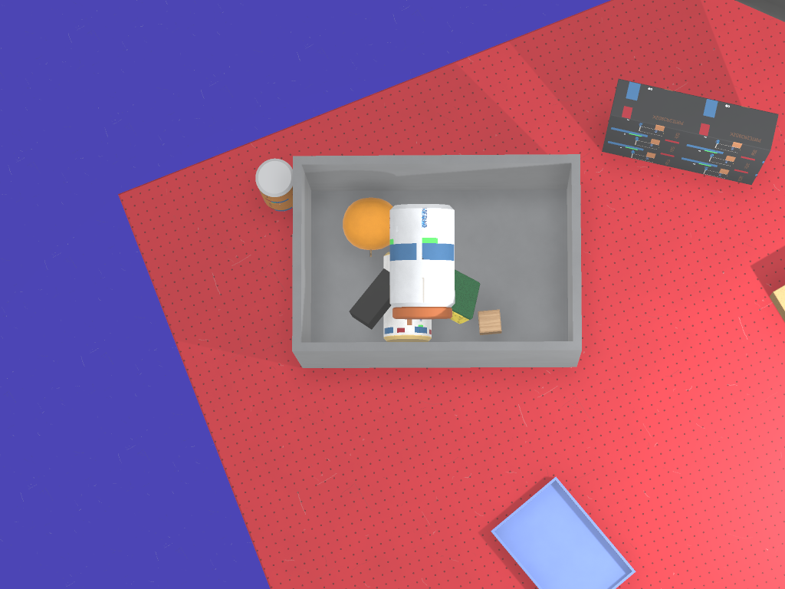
Give the depth of the tray at x=561, y=544 relative to the camera.
Answer:
401cm.
Give the depth of the block at x=373, y=301 relative to the camera.
Answer:
397cm.
Give the depth of point x=60, y=287 relative to the camera.
Answer:
500cm.
